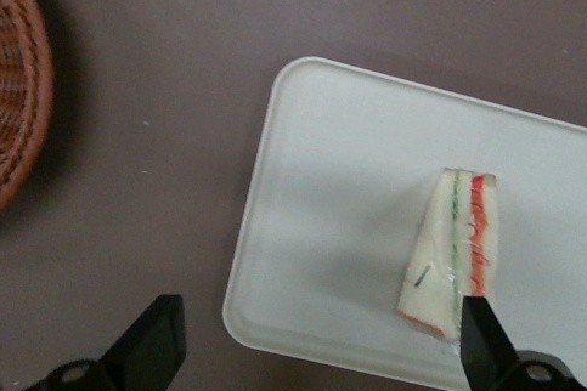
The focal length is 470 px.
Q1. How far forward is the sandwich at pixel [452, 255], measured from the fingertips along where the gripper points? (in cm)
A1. 19.6 cm

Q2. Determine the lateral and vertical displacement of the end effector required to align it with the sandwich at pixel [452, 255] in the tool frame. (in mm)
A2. 84 mm to the right / 63 mm down

